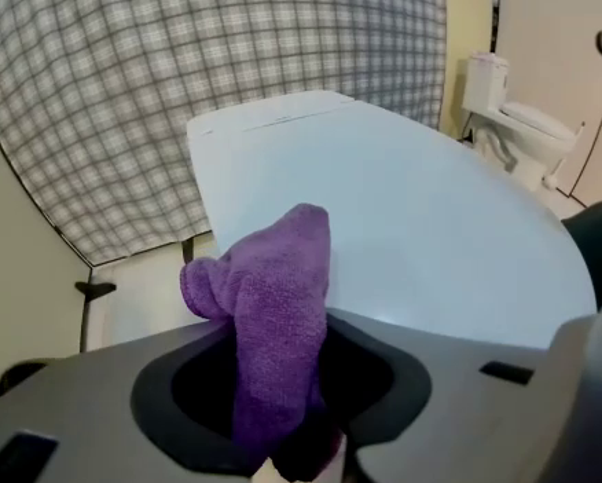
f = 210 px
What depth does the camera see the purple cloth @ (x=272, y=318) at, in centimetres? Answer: Its depth is about 8.0 centimetres.
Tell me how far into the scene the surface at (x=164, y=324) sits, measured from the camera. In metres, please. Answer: That's 0.602 metres.
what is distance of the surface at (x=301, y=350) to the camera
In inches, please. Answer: 3.1 inches or so.
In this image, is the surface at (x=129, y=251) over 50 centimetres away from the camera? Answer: Yep.
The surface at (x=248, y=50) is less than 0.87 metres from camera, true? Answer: Yep.
